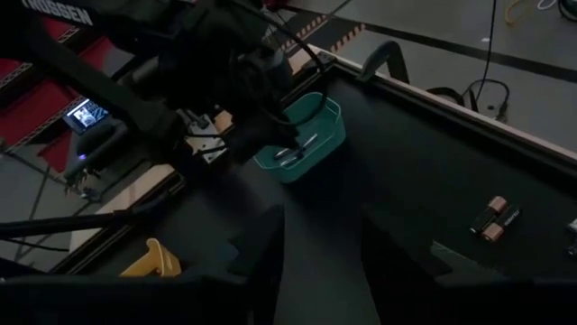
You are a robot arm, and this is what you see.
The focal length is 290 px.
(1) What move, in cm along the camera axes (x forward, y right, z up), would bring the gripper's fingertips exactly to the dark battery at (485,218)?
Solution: [20.0, 19.7, -3.9]
